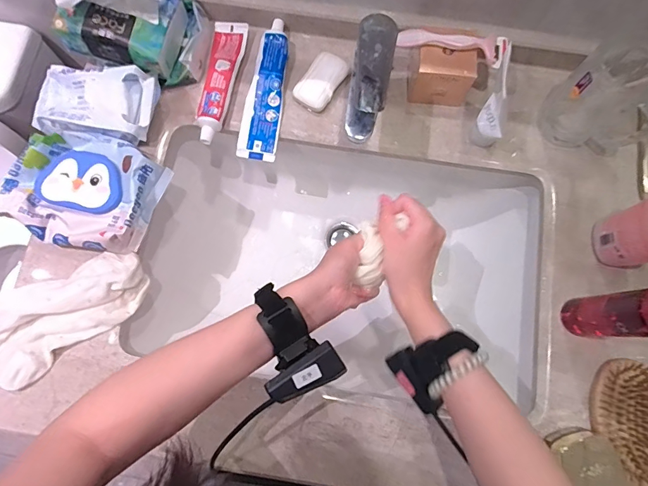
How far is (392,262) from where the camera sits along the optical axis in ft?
1.34

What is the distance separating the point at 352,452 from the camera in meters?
0.45

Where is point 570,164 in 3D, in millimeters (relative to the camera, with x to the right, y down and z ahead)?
(328, -104, 529)

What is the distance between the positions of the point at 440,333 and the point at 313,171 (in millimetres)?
407

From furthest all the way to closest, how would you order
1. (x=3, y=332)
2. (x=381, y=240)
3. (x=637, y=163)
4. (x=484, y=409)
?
1. (x=637, y=163)
2. (x=3, y=332)
3. (x=381, y=240)
4. (x=484, y=409)

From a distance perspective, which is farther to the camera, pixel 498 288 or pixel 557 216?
pixel 498 288

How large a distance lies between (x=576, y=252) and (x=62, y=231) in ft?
2.08

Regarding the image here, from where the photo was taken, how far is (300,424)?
0.46 metres

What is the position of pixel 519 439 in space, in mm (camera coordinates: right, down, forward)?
(150, 150, 304)

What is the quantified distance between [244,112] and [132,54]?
0.505 feet

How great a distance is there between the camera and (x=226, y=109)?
544mm

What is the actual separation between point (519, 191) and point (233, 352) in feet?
1.58

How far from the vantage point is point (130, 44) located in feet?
1.64

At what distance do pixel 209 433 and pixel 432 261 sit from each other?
31.3cm

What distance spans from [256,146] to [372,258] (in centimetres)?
24.0

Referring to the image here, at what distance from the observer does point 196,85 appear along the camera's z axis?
561 millimetres

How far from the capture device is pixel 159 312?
0.56m

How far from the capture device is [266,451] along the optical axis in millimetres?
452

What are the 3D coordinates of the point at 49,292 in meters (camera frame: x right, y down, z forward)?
(-0.328, 0.059, 0.474)

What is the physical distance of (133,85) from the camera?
1.725 feet

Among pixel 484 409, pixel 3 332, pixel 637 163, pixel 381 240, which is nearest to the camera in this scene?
pixel 484 409

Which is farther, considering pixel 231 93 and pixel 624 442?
pixel 231 93

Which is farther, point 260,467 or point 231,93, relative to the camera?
point 231,93
